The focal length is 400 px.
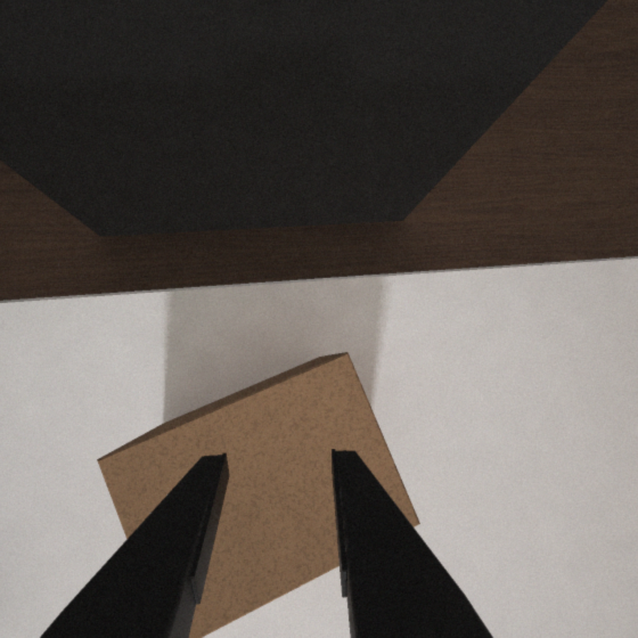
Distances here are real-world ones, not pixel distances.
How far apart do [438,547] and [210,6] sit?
0.57m

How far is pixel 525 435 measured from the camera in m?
0.27

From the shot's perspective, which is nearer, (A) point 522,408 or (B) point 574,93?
(A) point 522,408

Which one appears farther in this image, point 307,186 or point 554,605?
point 307,186

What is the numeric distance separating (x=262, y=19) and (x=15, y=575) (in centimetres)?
56.5

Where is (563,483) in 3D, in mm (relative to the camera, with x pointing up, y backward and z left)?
(-111, -270, -165)

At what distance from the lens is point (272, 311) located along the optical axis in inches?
10.22

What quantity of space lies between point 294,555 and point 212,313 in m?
0.15

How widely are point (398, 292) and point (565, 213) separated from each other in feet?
4.38

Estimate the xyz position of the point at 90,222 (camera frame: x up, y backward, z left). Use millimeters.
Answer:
(246, -1023, 583)

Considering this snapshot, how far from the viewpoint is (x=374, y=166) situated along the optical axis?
86.9 cm

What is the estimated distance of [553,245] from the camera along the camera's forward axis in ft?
4.26

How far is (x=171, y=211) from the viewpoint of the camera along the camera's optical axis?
100.1cm

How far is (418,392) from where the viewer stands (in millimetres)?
265

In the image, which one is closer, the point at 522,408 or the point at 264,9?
the point at 522,408

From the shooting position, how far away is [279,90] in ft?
1.96

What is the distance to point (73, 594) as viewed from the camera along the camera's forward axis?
0.23 metres
